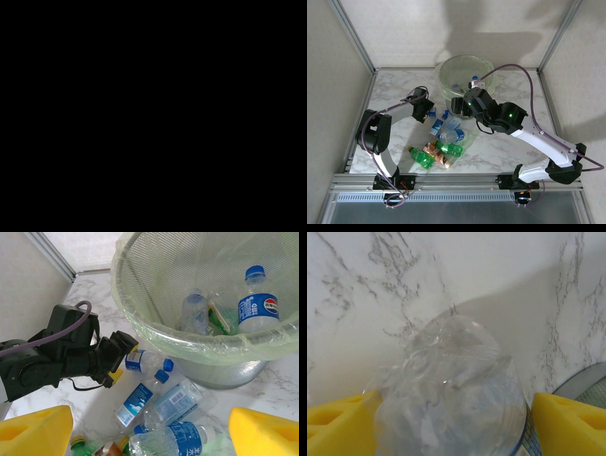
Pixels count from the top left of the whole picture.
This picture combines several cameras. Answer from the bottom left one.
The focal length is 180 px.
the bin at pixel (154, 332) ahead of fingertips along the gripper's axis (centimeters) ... 10
